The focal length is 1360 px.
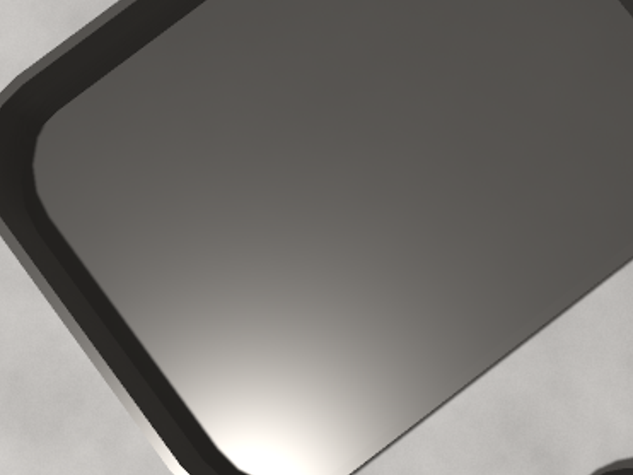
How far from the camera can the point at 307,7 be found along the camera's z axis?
1.975ft

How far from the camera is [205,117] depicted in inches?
23.64

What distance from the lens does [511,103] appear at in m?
0.59

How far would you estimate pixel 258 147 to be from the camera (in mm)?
597

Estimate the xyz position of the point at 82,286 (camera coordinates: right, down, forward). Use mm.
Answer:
(-101, 21, 597)

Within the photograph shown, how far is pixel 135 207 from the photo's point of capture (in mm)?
599

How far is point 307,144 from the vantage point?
59.5cm

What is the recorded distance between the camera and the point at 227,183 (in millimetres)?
596

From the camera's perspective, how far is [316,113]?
59.6 cm

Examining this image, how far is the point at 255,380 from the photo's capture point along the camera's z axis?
23.02 inches
